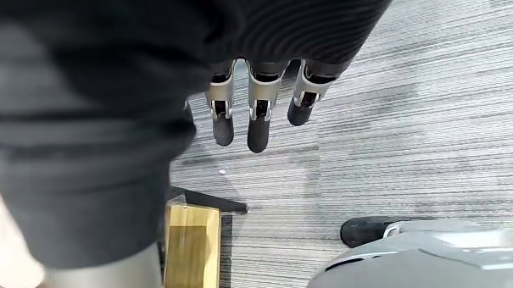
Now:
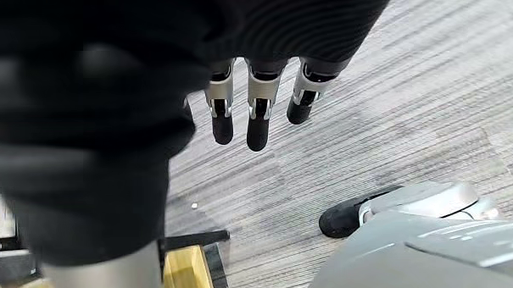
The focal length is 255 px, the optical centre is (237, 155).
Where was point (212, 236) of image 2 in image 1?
[230, 206]
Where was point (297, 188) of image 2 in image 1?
[330, 187]
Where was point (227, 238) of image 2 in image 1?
[244, 212]
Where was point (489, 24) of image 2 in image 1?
out of view
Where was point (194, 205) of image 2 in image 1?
[222, 171]
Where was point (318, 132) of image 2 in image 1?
[371, 140]
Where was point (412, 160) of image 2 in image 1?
[461, 198]
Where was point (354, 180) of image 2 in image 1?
[392, 199]
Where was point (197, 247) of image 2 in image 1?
[216, 211]
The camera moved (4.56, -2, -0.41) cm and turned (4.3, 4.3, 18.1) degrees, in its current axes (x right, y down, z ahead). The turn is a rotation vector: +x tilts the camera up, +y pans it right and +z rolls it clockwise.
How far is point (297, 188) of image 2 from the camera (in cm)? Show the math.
Same point in image 1: (330, 187)
Lens distortion: small
Without the rotation = (330, 187) rotated by (-4.3, -4.3, -18.1) degrees = (318, 178)
Parallax in x = 318 - 297 = 21 px
Pixels from centre = 318 - 237 = 81 px
Depth = (focal length × move right - pixels from centre × move ahead) / parallax = (255 × 4.56 - 81 × (-0.41)) / 21 = (1162.8 - (-33.21)) / 21 = 1196.01 / 21 = 57.0 cm
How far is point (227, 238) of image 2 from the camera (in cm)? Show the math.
Same point in image 1: (244, 212)
Lens distortion: small
Without the rotation = (244, 212) rotated by (-4.3, -4.3, -18.1) degrees = (246, 230)
Parallax in x = 246 - 227 = 19 px
Pixels from centre = 246 - 237 = 9 px
Depth = (focal length × move right - pixels from centre × move ahead) / parallax = (255 × 4.56 - 9 × (-0.41)) / 19 = (1162.8 - (-3.69)) / 19 = 1166.49 / 19 = 61.4 cm
